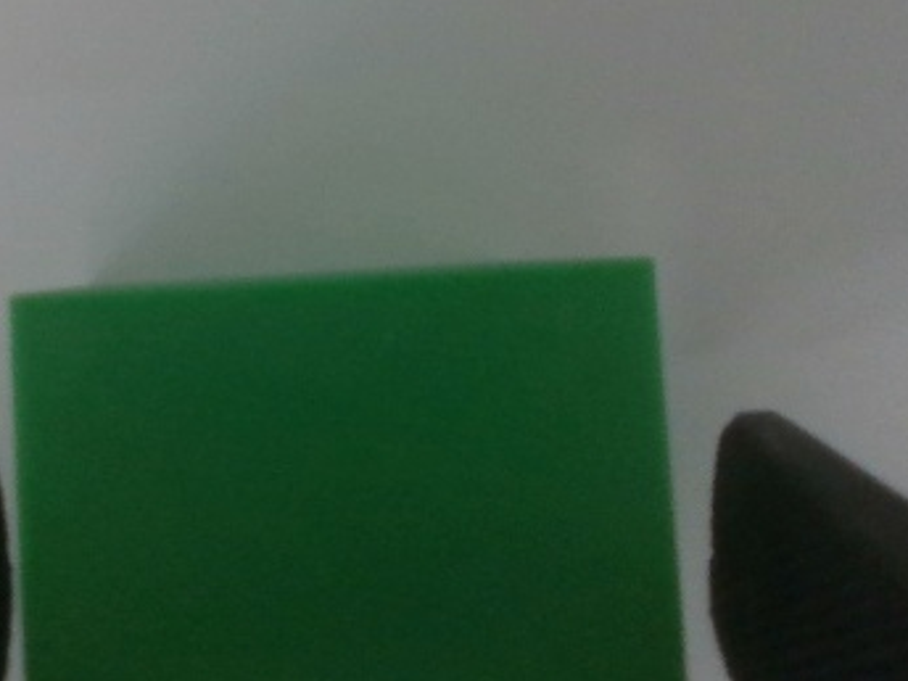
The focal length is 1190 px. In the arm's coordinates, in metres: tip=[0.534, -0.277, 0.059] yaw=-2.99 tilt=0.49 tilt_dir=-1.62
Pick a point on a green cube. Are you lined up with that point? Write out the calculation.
Green cube: at (336, 468)
Going straight down, the gripper lands at: (385, 509)
Gap right in the picture ≈ -0.006 m
Gap up in the picture ≈ 0.006 m
Picture right, in the arm's axes = (cos(yaw), sin(yaw)) = (cos(-2.99), sin(-2.99)) = (-0.989, -0.151)
Picture up, in the arm's axes = (-sin(yaw), cos(yaw)) = (0.151, -0.989)
Move = gap right * picture right + gap up * picture up = -0.006 * (-0.989, -0.151) + 0.006 * (0.151, -0.989) = (0.007, -0.005) m
Target = tip + move = (0.534, -0.277) + (0.007, -0.005) = (0.541, -0.282) m
Length of the move = sqrt(0.007^2 + (-0.005)^2) = 0.009 m
Lined up (within 0.02 m)? 0.009 < 0.02, so yes
